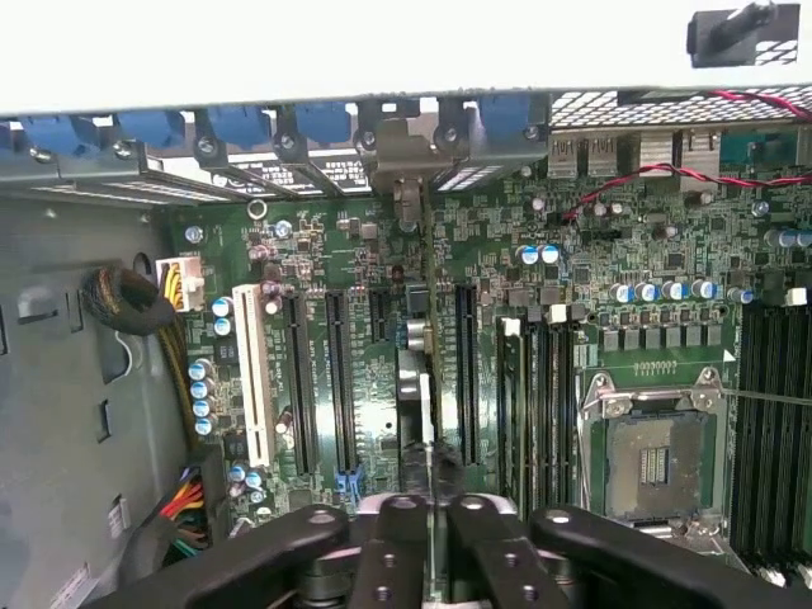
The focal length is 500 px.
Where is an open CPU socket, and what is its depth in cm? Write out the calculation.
Location: (654, 462)
Edge pixels: (608, 466), (712, 466)
Size in the image = 712 − 608 = 104 px
Actual size ≈ 5.5 cm
Depth = focal length × actual size / size in the image = 500 × 5.5 / 104 = 26.4 cm
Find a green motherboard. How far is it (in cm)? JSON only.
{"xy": [598, 343], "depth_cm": 24.7}
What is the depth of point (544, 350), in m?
0.242
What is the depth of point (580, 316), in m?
0.226
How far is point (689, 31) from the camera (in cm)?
8.4
